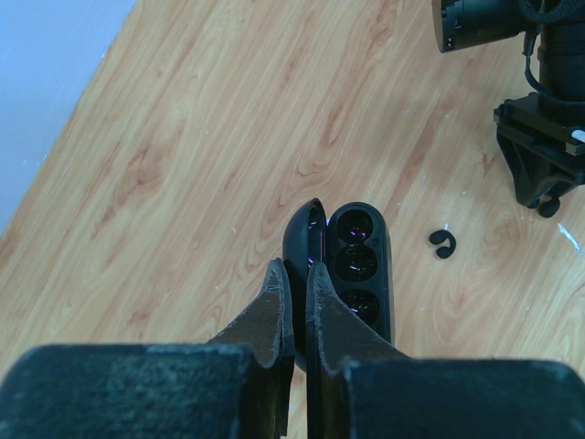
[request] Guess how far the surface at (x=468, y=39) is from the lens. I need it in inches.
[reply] 9.7 inches.
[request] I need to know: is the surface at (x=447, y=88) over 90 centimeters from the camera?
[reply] Nope.
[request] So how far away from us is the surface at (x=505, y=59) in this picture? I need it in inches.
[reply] 15.5 inches.
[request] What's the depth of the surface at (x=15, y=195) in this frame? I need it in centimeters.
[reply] 52.1 centimeters.
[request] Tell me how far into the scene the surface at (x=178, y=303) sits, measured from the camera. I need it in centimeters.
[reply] 43.6 centimeters.
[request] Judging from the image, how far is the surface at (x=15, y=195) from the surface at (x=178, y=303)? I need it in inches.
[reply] 11.0 inches.
